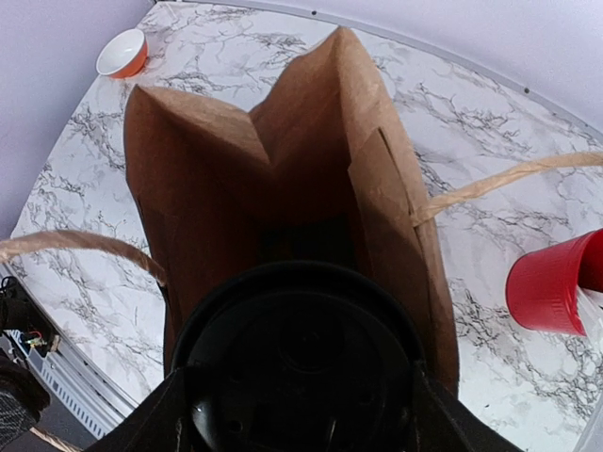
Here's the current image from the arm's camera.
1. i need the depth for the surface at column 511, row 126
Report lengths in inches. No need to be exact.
roughly 16 inches
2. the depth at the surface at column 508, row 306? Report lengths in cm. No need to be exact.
roughly 35 centimeters
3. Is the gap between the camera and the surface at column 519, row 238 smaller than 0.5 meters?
yes
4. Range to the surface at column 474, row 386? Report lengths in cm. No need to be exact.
roughly 33 centimeters
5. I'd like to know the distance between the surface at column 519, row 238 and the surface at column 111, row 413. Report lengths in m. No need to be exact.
roughly 0.66 meters
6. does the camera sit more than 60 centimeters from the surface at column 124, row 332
no
